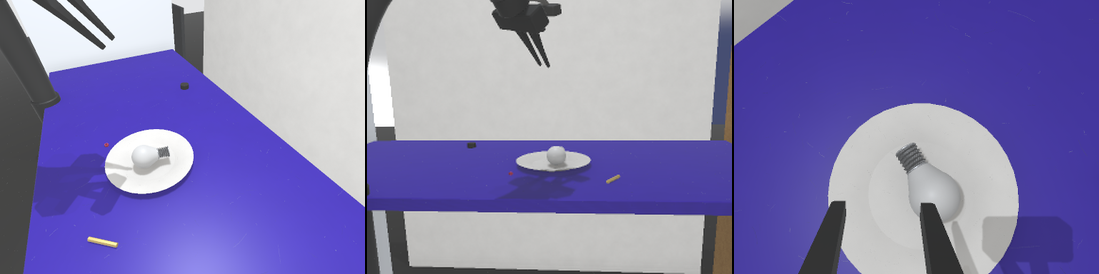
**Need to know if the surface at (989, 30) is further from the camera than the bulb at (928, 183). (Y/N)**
Y

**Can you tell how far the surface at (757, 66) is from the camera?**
Approximately 0.435 m

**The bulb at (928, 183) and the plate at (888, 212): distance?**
Approximately 0.072 m

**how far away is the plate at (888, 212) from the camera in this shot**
Approximately 0.373 m

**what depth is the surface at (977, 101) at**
Approximately 0.402 m

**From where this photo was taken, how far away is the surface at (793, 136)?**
Approximately 0.407 m

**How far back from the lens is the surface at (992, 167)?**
Approximately 0.370 m

